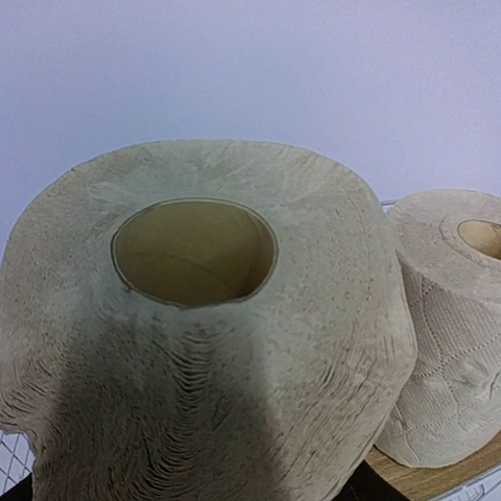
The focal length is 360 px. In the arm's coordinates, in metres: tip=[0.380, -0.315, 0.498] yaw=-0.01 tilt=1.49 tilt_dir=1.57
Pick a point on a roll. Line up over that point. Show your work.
Roll: pixel (472, 249)
Going straight down, the gripper lands at: (202, 428)
Offset right in the image ≈ 0.108 m
Offset up in the image ≈ 0.044 m
Image right, in the arm's axes = (cos(yaw), sin(yaw)) = (cos(-0.01), sin(-0.01)) = (1.000, -0.010)
Image up, in the arm's axes = (-sin(yaw), cos(yaw)) = (0.010, 1.000)
Move = offset right × image right + offset up × image up = 0.108 × (1.000, -0.010) + 0.044 × (0.010, 1.000) = (0.108, 0.043) m
Goal = tip + move = (0.380, -0.315) + (0.108, 0.043) = (0.488, -0.272) m
Distance to move = √(0.108² + 0.043²) = 0.116 m
Lined up to begin with (within 0.02 m)? 0.116 ≥ 0.02, so no
